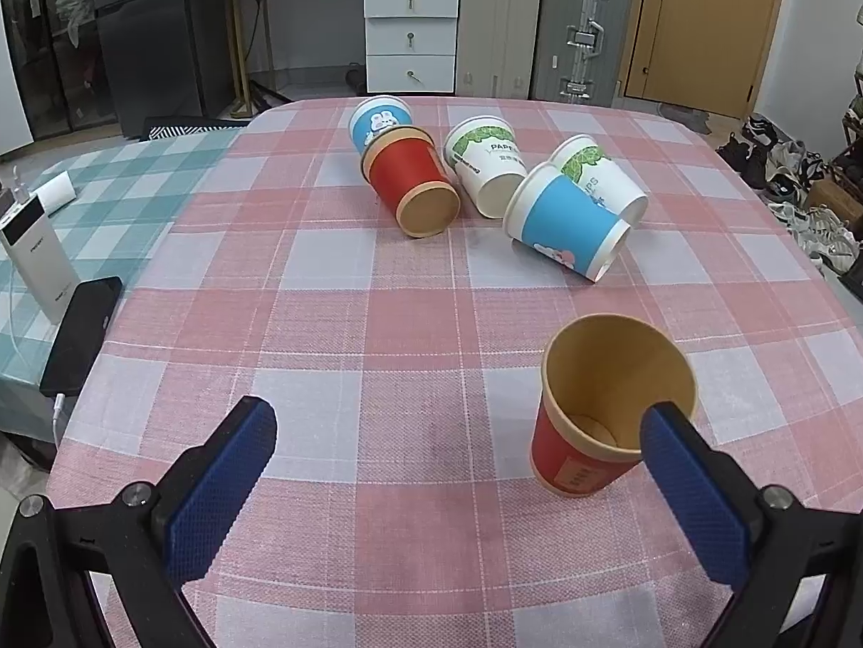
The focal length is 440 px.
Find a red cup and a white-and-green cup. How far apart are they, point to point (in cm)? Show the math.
Red cup: at (403, 170), depth: about 36.4 cm
White-and-green cup: at (482, 150), depth: about 39.3 cm
Difference across the image: about 7.4 cm
Depth difference = 39.3 - 36.4 = 2.9 cm
Total distance = sqrt(difference across the image^2 + depth difference^2) = sqrt(7.4^2 + 2.9^2) = 7.9 cm
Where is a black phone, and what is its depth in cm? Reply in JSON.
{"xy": [82, 327], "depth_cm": 37.4}
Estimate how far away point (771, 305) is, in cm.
34.1
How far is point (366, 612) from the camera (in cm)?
16.8
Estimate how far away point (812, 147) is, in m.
2.112
